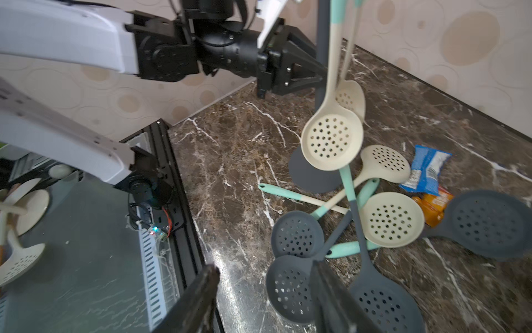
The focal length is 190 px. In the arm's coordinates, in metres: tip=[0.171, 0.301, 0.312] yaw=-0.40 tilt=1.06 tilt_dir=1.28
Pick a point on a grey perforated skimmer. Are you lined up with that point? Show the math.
Grey perforated skimmer: pixel (289, 284)
Spot straight below the gripper: (295, 290)
Error right in the picture ≈ -0.010 m
Error up in the picture ≈ 0.009 m
Picture right, in the arm's axes = (cos(yaw), sin(yaw)) = (cos(-0.40), sin(-0.40)) = (0.921, -0.389)
Picture up, in the arm's axes = (-sin(yaw), cos(yaw)) = (0.389, 0.921)
Move = error right × picture right + error up × picture up = -0.010 × (0.921, -0.389) + 0.009 × (0.389, 0.921) = (-0.006, 0.012) m
Goal = tip + move = (0.171, 0.301) + (-0.006, 0.012) = (0.165, 0.313) m
Length of the move = √((-0.006)² + 0.012²) = 0.013 m
Lined up (within 0.02 m)? 0.013 < 0.02, so yes
